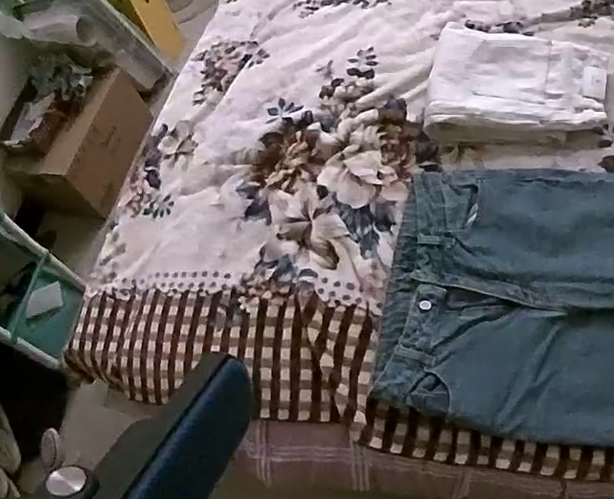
the surface at (600, 48) rearward offset from the surface at (384, 466)	18.9 cm
more distant of the surface at (246, 118) / the surface at (611, 183)	The surface at (246, 118)
measured depth of the surface at (456, 306)	84.5 cm
camera proximity the surface at (21, 259) vs the surface at (64, 139)	The surface at (21, 259)
the surface at (21, 259) to the surface at (611, 183) dist	142.8 cm
